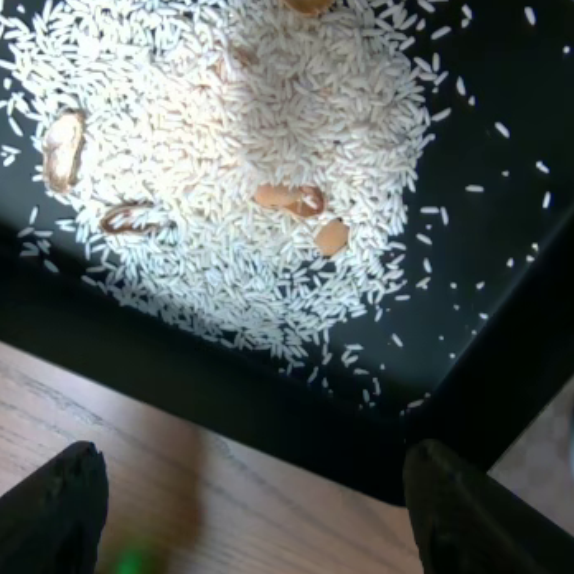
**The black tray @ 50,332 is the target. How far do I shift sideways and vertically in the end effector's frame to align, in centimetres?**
It's 6.8 cm to the left and 2.5 cm down.

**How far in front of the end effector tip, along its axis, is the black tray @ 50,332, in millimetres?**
86 mm.

